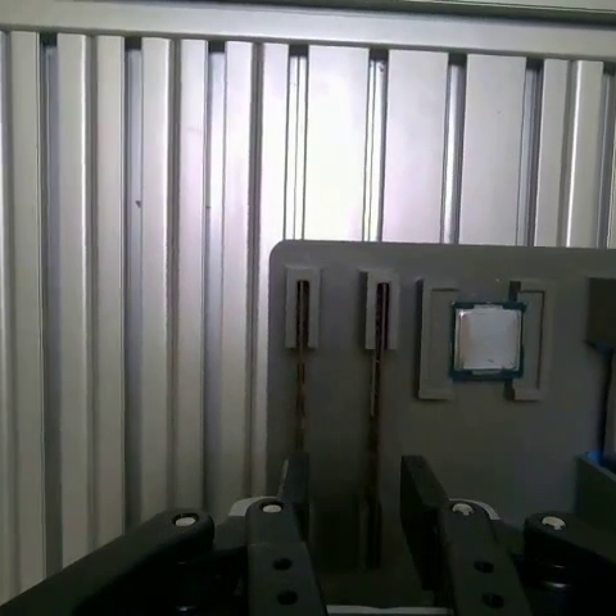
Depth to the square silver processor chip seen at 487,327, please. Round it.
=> Approximately 24 cm
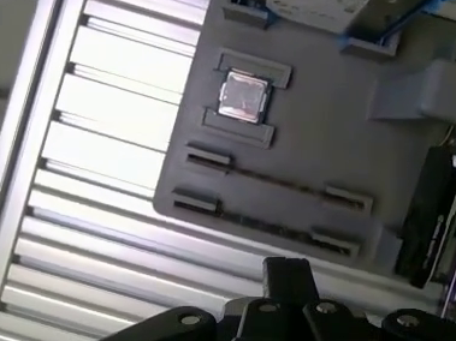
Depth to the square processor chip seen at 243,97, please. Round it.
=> Approximately 35 cm
